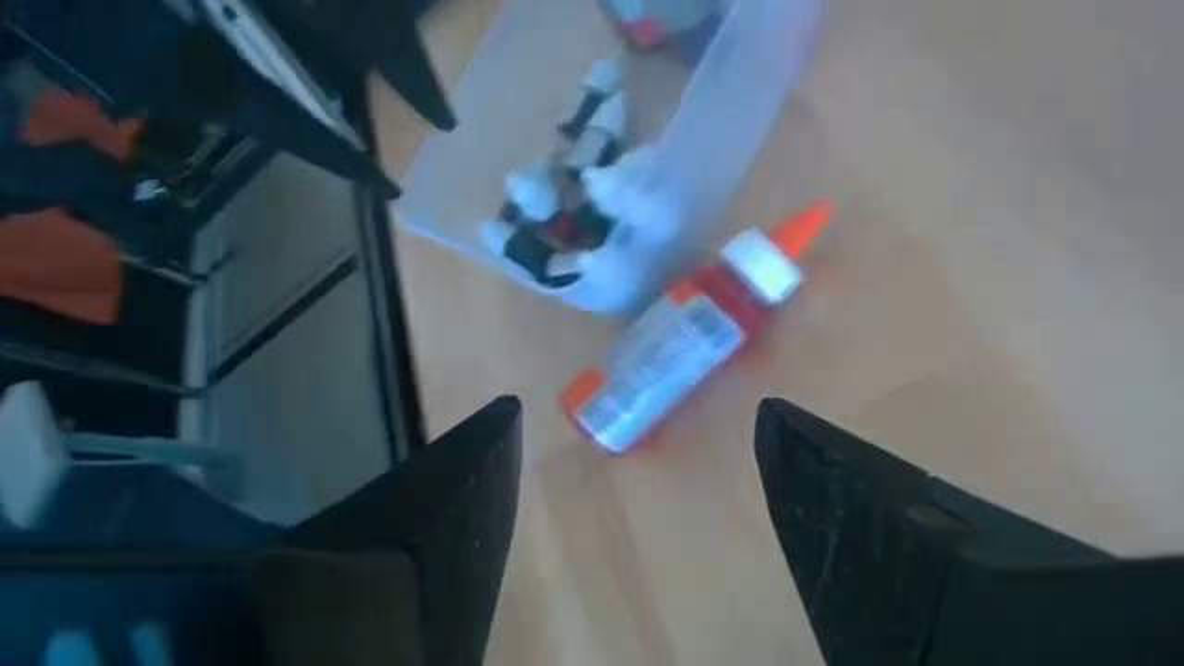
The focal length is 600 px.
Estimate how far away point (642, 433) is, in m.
0.219
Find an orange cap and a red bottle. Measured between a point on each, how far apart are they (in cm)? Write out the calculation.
Orange cap: pixel (796, 234), depth ≈ 20.8 cm
Red bottle: pixel (709, 315), depth ≈ 20.5 cm
Gap in the image plane ≈ 4.2 cm
Depth gap = 20.8 - 20.5 = 0.3 cm
Total distance = sqrt(gap in the image plane^2 + depth gap^2) = sqrt(4.2^2 + 0.3^2) = 4.2 cm
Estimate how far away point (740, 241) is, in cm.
21.1
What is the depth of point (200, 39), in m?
0.143
